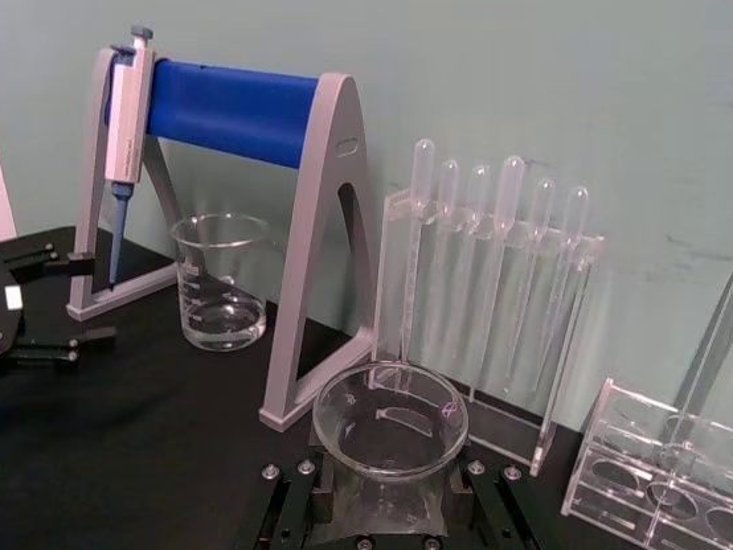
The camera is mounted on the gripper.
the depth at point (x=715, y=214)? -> 33.9 cm.
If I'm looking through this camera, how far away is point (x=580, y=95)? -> 36.1 cm.
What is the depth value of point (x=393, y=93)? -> 44.4 cm.
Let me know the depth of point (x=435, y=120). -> 43.0 cm.
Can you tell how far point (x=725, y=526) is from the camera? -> 34.1 cm.
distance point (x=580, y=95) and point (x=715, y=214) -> 11.9 cm.
